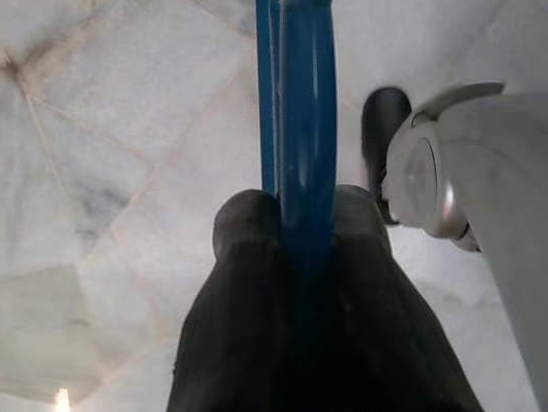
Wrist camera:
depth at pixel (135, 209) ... 25.2 in
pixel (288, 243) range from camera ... 2.8 in
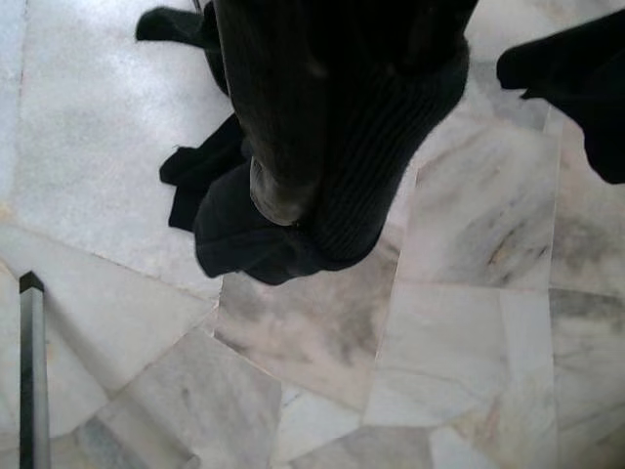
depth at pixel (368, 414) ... 30.2 in
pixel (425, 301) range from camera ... 29.5 in
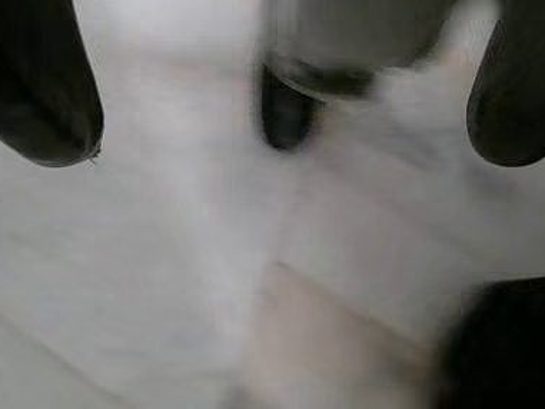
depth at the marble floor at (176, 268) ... 24.2 in
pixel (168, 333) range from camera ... 24.1 in
